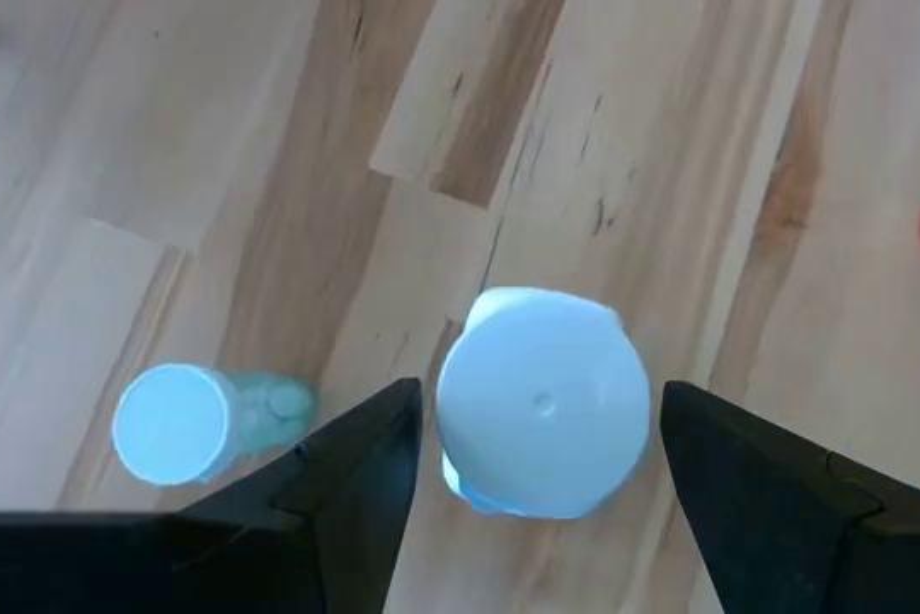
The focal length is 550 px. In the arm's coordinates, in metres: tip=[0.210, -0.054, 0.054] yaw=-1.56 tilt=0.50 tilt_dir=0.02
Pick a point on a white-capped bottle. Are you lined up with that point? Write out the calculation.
White-capped bottle: pixel (540, 406)
Going straight down, the gripper lands at: (553, 408)
Offset right in the image ≈ -0.003 m
Offset up in the image ≈ 0.001 m
Image right, in the arm's axes = (cos(yaw), sin(yaw)) = (cos(-1.56), sin(-1.56)) = (0.011, -1.000)
Image up, in the arm's axes = (-sin(yaw), cos(yaw)) = (1.000, 0.011)
Move = offset right × image right + offset up × image up = -0.003 × (0.011, -1.000) + 0.001 × (1.000, 0.011) = (0.001, 0.003) m
New position = tip + move = (0.210, -0.054) + (0.001, 0.003) = (0.211, -0.051) m
Length of the move = √(0.001² + 0.003²) = 0.003 m
Lined up (within 0.02 m)? 0.003 < 0.02, so yes
